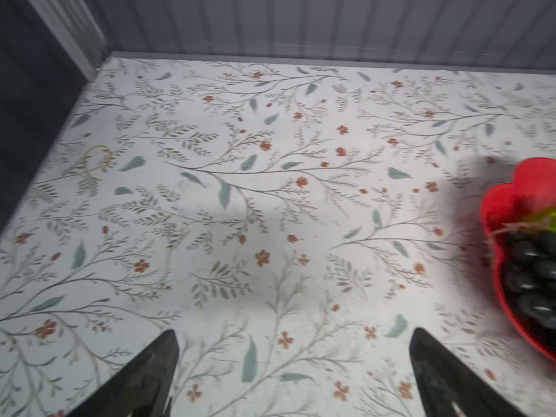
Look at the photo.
**How far does the camera sit from the fruit bowl near [536, 178]? No need to be exact.**
0.25 m

**Is the surface at [485, 18] at less than 0.2 m from the camera? Write 1 for yes and 0 for no.**
0

**How far does the surface at [102, 275] lie from the point of view of this shot? No need to be exact.**
0.26 m

**Need depth of the surface at [491, 246] from the camera. No need to be exact.**
0.21 m

**Distance from camera to the surface at [429, 143]: does it exceed 0.2 m? Write 1 for yes and 0 for no.**
1

**Say the depth of the surface at [232, 292]. No need to be exact.**
0.24 m

**Using depth, how far is the surface at [429, 143] from the fruit bowl near [536, 178]? No need to be exact.**
0.12 m

